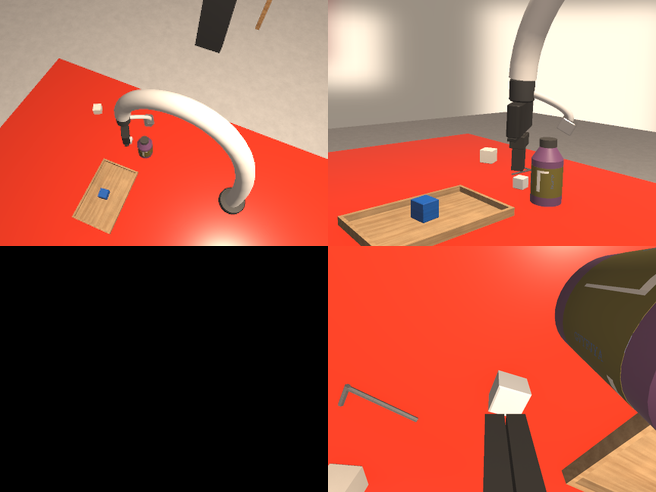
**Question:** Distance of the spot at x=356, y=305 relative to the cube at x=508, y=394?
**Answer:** Around 10.7 cm, point to point.

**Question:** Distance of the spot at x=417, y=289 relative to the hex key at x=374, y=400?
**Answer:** Around 9.2 cm, point to point.

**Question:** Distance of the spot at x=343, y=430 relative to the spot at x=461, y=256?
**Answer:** Around 17.3 cm, point to point.

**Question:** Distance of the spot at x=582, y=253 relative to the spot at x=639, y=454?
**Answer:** Around 17.7 cm, point to point.

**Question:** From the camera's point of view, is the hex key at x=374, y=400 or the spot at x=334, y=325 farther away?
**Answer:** The hex key at x=374, y=400 is more distant.

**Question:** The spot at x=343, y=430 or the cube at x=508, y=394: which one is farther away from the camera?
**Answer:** The more distant is the spot at x=343, y=430.

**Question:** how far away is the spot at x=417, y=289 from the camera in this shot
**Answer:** Its depth is about 10.4 cm.

